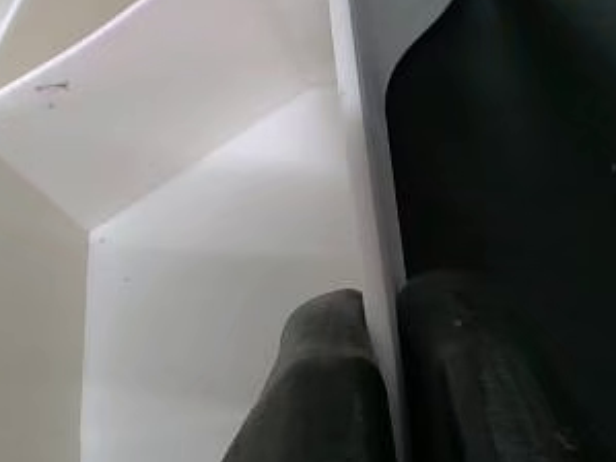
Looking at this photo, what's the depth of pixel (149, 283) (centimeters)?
15.4
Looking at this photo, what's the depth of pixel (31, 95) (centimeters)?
13.9
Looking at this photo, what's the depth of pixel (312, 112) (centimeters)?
15.5
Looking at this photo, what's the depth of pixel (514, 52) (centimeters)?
15.5
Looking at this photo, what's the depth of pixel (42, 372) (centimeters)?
14.1
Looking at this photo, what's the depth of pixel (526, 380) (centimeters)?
6.7
